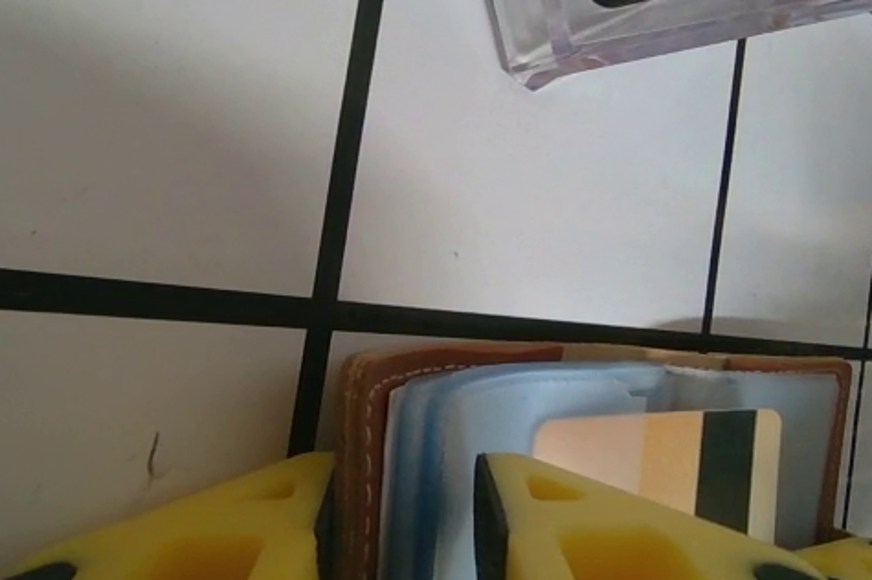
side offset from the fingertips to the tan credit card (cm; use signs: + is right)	6
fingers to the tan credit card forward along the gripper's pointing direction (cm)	3
